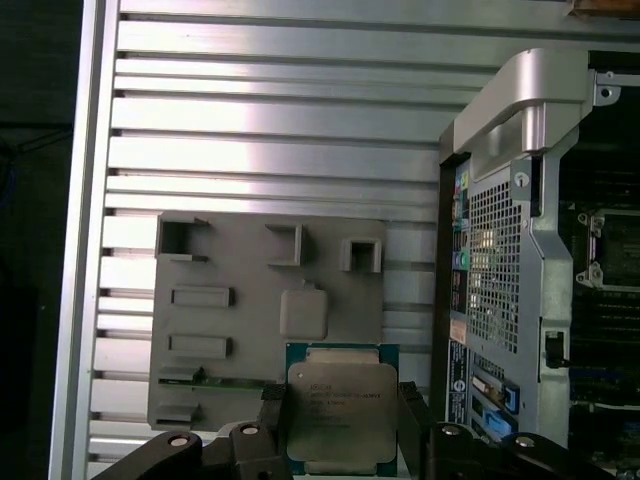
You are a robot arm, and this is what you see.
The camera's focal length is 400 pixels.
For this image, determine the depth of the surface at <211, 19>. Close to 399 mm.
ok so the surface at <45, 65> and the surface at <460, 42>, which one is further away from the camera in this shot The surface at <45, 65> is more distant.
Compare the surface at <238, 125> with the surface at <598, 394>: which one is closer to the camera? The closer one is the surface at <598, 394>.
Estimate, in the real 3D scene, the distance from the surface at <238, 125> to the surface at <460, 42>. It's about 238 mm.
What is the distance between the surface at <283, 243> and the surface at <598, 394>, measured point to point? I'd say 290 mm.
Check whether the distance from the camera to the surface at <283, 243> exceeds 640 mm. No
